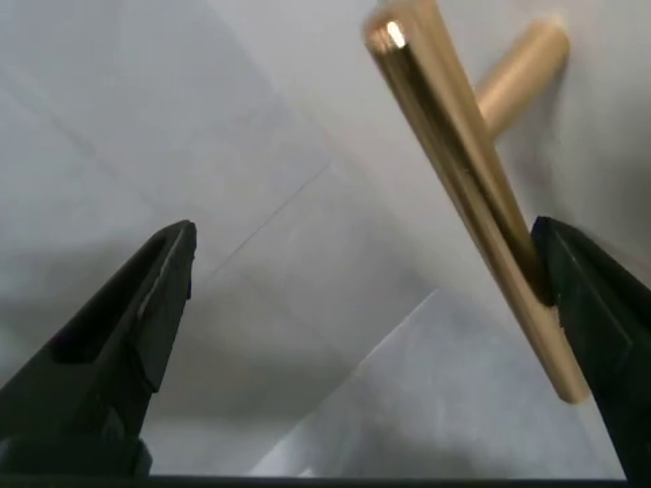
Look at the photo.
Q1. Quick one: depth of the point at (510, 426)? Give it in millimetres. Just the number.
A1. 670

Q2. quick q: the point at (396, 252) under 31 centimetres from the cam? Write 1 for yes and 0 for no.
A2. 0

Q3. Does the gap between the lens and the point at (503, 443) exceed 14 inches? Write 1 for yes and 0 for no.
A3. 1

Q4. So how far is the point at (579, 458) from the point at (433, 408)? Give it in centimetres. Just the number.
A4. 23.3

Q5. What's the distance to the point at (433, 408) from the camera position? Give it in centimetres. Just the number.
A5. 76.2

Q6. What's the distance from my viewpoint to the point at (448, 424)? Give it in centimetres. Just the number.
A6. 73.3

